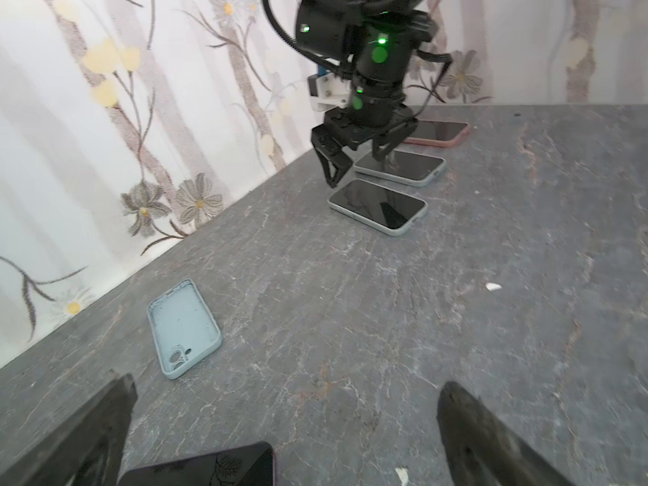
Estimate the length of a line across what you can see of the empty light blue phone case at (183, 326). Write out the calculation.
Actual span ~ 8.1 cm
Edges: (154, 343), (210, 312)
Apparent span = sqrt((210 - 154)**2 + (343 - 312)**2) = 64 px
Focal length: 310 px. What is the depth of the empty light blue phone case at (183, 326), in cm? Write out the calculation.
Depth = focal length * actual span / apparent span = 310 * 8.1 / 64 = 39.2 cm
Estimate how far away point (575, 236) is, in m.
0.33
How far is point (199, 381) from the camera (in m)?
0.34
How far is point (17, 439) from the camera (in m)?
0.37
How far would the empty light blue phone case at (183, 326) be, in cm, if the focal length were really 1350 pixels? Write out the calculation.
Depth = focal length * actual span / apparent span = 1350 * 8.1 / 64 = 170.9 cm
